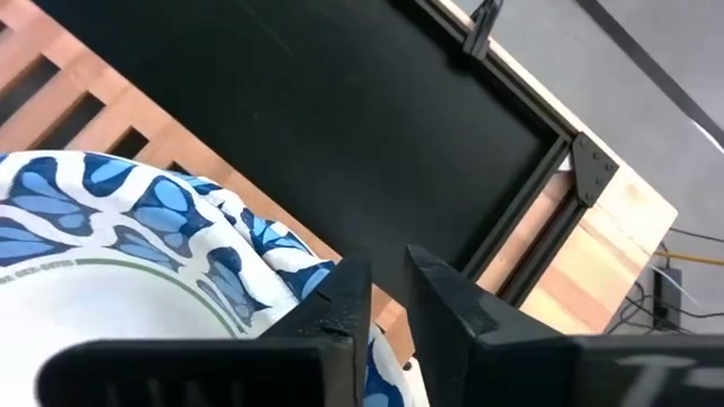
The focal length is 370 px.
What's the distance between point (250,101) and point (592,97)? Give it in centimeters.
Around 143.4 centimeters.
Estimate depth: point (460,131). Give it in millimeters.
It's about 390 millimeters away.
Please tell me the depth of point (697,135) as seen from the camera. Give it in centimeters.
Depth: 143.7 centimeters.
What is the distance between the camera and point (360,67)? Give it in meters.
About 0.377 meters.
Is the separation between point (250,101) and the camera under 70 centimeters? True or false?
true
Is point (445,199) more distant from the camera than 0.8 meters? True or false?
false
